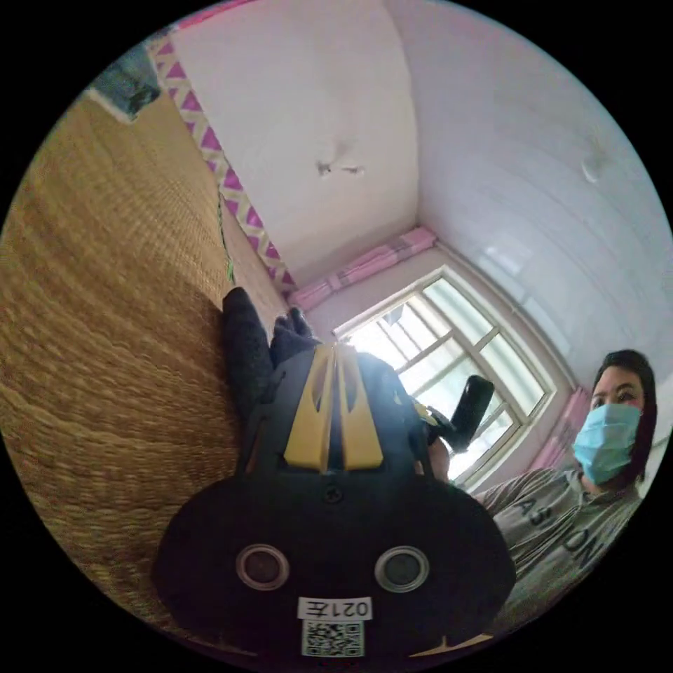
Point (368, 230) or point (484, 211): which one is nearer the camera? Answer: Point (484, 211).
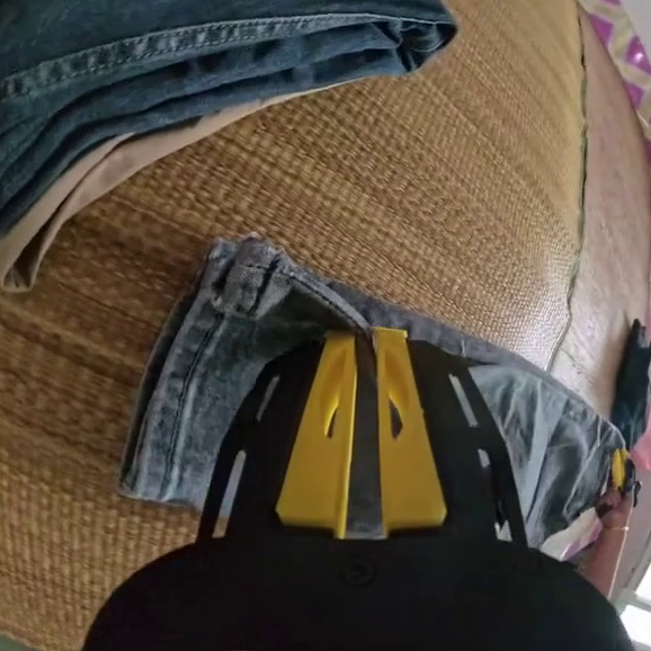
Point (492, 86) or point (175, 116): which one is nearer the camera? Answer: Point (175, 116).
